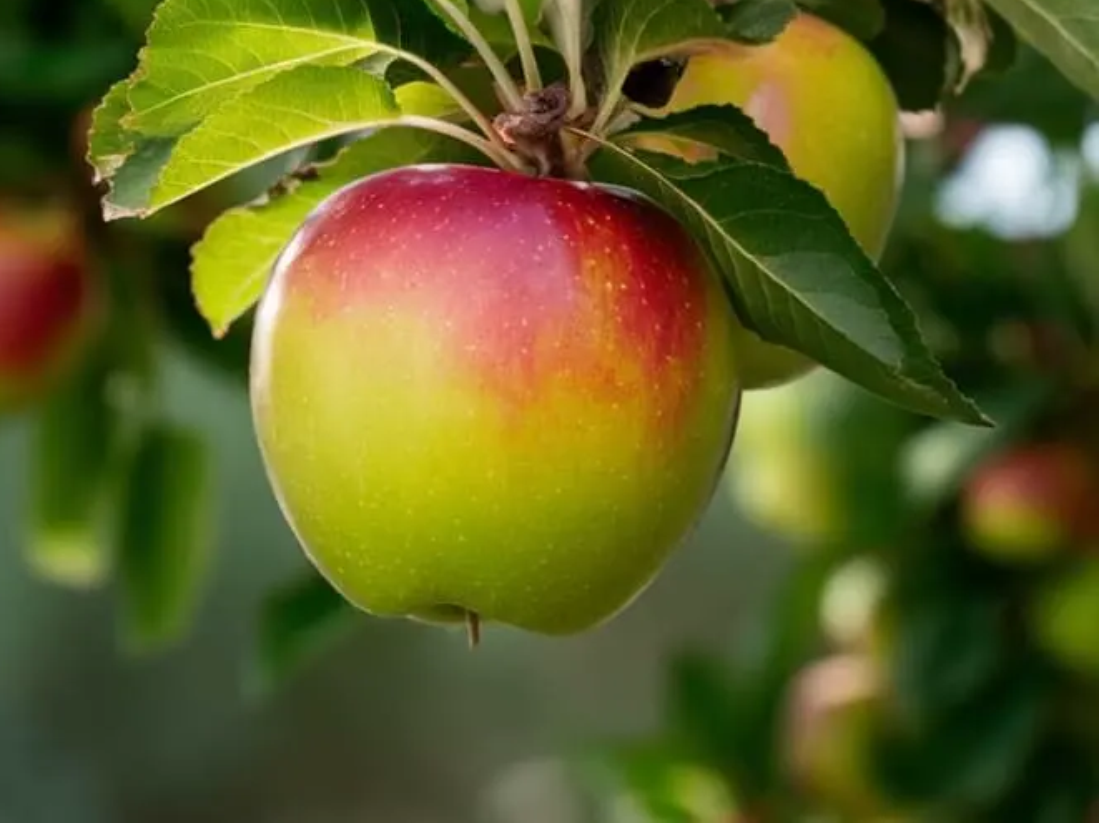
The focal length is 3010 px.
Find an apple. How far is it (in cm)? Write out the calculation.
Location: (491, 394)
Endpoints: (255, 344), (727, 444)
Apparent span = sqrt((727 - 255)^2 + (444 - 344)^2) = 482 px
Real span ≈ 7.5 cm
Depth = focal length * real span / apparent span = 3010 * 7.5 / 482 = 46.8 cm
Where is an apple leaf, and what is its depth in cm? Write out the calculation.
Location: (797, 273)
Endpoints: (607, 143), (980, 423)
Apparent span = sqrt((980 - 607)^2 + (423 - 143)^2) = 466 px
Real span ≈ 7.1 cm
Depth = focal length * real span / apparent span = 3010 * 7.1 / 466 = 45.9 cm
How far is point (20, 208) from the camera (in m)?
1.03
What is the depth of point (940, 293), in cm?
109.0
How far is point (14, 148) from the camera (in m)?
0.98
